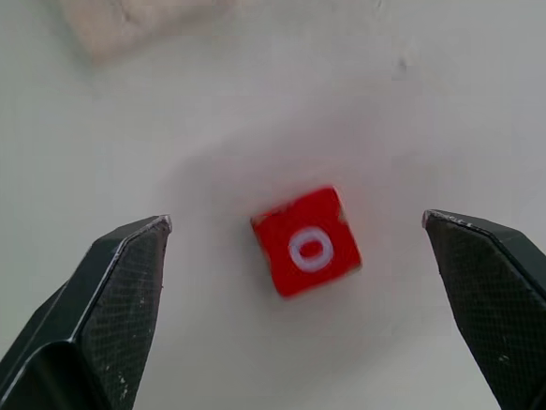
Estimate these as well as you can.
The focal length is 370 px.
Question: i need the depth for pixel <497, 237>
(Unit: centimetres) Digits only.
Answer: 7.5

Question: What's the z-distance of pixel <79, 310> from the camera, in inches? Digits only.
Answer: 2.3

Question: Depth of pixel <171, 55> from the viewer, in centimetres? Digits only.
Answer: 13.0

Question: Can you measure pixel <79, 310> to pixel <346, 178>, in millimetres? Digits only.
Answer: 94

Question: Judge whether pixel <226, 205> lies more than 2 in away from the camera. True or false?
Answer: true

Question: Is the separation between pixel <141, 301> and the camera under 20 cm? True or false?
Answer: true

